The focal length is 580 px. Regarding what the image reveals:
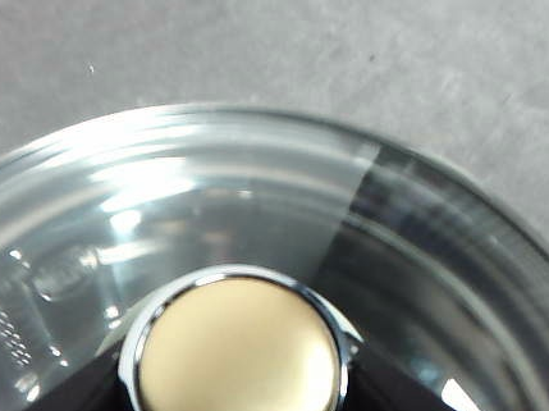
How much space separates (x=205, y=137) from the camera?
0.22 meters

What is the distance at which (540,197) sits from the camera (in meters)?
0.42

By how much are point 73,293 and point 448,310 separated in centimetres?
13.0

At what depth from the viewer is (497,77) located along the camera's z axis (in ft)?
1.64

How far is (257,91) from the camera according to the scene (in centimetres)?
46.9

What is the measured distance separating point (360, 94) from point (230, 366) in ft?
1.31

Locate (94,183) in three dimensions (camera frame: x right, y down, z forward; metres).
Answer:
(-0.066, -0.008, 0.211)

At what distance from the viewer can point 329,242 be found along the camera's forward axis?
216mm

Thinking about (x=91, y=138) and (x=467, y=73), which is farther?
(x=467, y=73)

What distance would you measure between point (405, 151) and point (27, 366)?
5.97 inches

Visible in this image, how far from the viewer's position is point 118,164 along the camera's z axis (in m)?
0.21

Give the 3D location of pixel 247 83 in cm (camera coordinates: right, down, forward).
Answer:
(-2.2, -9.8, 47.3)

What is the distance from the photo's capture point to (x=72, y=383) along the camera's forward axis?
101mm

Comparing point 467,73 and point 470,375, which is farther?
point 467,73

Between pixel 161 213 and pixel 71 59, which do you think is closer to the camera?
pixel 161 213

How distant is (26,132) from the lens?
0.42 metres

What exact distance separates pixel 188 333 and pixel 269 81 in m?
0.39
